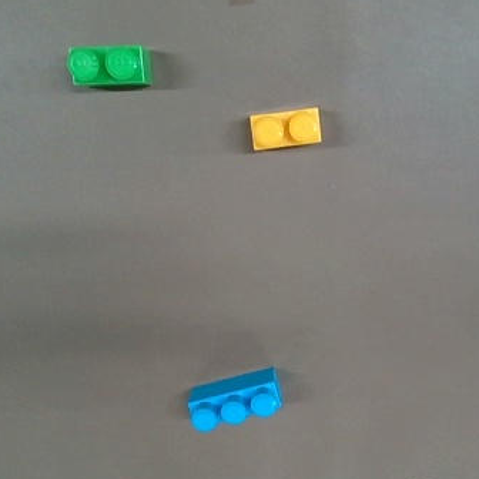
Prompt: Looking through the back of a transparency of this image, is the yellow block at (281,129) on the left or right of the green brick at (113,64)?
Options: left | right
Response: left

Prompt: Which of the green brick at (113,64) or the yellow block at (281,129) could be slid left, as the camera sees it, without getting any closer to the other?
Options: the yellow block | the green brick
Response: the green brick

